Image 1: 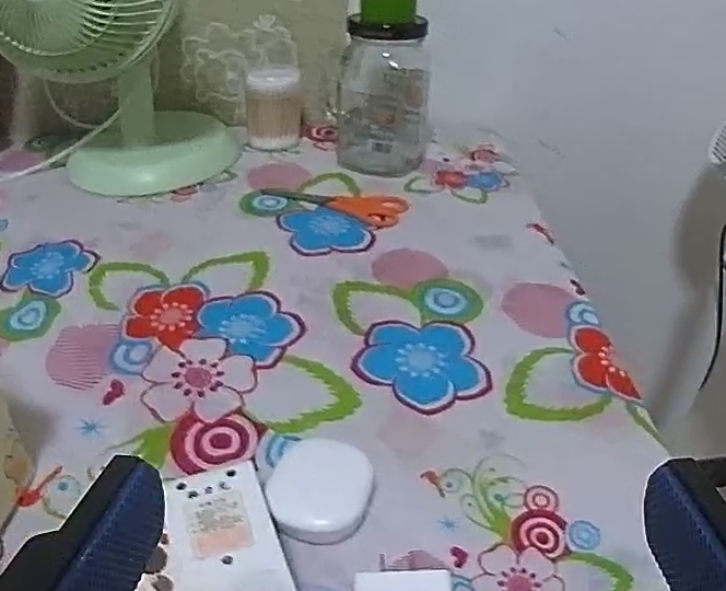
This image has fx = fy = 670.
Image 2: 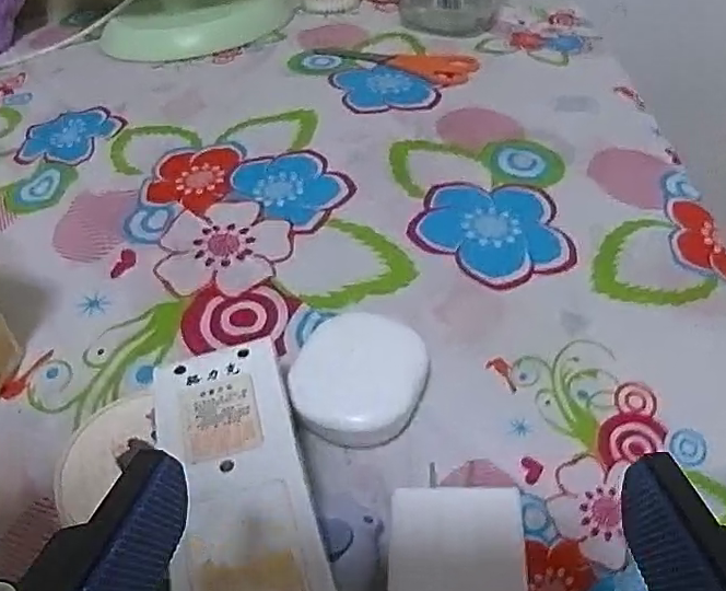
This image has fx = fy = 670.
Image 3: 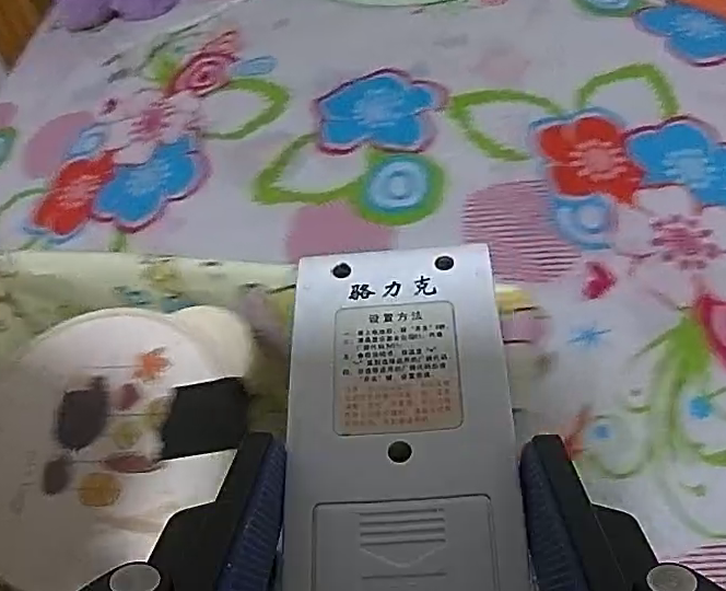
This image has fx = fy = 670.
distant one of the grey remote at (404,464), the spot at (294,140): the spot at (294,140)
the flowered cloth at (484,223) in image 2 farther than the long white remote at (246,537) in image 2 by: 15.2 centimetres
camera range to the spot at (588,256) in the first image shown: 83.8 centimetres
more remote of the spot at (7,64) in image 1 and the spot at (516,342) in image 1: the spot at (7,64) in image 1
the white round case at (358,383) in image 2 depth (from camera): 23.4 centimetres
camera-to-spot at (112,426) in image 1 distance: 34.0 centimetres
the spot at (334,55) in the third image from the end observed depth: 68.6 centimetres
